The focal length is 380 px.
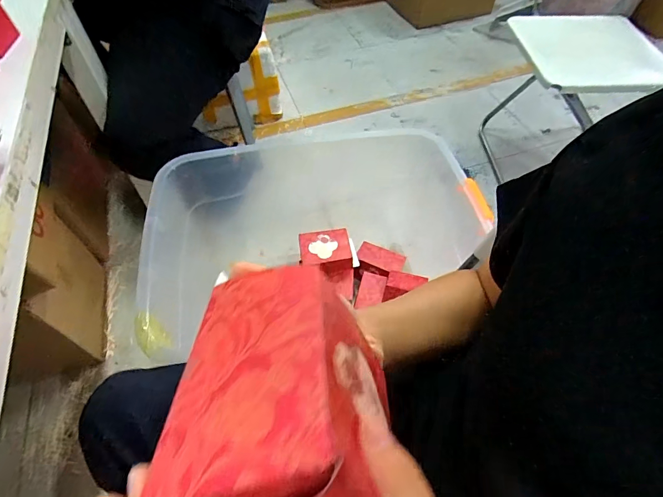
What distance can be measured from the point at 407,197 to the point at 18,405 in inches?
47.12

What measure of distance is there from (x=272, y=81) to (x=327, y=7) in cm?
98.8

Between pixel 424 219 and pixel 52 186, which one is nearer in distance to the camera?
pixel 52 186

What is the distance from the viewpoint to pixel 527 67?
174.6 cm

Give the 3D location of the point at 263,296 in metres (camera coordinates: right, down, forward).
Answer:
(-0.036, 0.026, 0.206)

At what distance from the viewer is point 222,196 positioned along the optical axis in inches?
38.59

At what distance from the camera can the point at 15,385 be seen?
0.934 m

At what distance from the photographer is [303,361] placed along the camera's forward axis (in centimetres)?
15.7

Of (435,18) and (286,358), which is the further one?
(435,18)

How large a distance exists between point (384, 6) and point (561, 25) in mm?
1111

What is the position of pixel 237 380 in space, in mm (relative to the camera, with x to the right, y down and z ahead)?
(-39, 54, 157)

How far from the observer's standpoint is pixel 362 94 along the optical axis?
166.1 centimetres

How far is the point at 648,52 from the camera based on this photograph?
1.329m

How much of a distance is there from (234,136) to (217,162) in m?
0.690

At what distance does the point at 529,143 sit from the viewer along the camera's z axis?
1.515 meters

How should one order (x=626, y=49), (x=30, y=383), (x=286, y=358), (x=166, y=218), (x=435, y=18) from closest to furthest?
(x=286, y=358)
(x=166, y=218)
(x=30, y=383)
(x=626, y=49)
(x=435, y=18)

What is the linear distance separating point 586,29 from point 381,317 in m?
1.462

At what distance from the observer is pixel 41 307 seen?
0.844m

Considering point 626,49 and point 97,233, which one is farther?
point 626,49

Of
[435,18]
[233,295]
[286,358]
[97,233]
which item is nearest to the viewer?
[286,358]

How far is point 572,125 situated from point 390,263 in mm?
1058

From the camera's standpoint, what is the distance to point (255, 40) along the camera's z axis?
1062 mm

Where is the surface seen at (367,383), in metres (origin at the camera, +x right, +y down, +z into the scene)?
(0.019, 0.072, 0.206)
